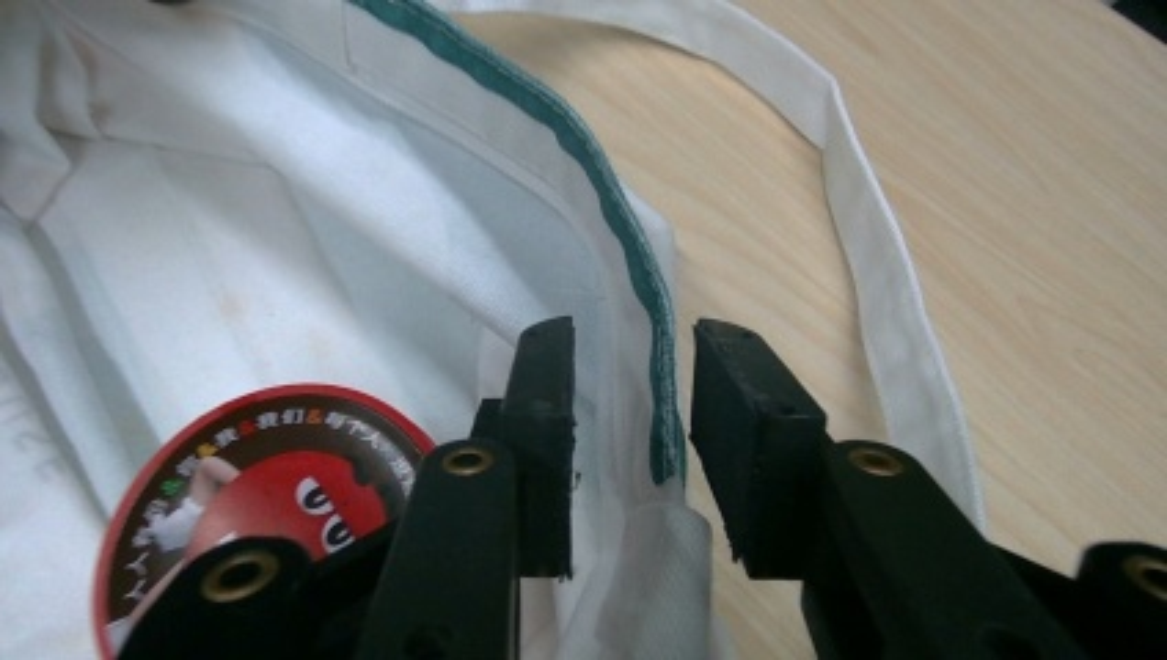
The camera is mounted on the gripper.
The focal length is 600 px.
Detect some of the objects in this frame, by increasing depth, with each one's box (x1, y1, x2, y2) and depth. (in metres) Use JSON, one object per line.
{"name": "round red sticker", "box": [94, 385, 432, 657], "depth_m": 0.114}
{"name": "white canvas bag", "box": [0, 0, 980, 657], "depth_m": 0.213}

